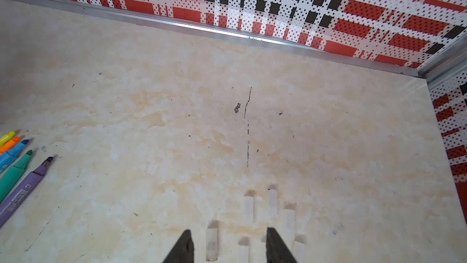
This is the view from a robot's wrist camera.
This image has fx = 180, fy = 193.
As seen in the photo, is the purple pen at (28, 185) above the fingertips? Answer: yes
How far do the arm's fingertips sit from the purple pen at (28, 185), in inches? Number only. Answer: 13.0
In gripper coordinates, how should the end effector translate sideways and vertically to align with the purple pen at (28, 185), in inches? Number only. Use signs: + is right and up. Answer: -11.4, -3.2
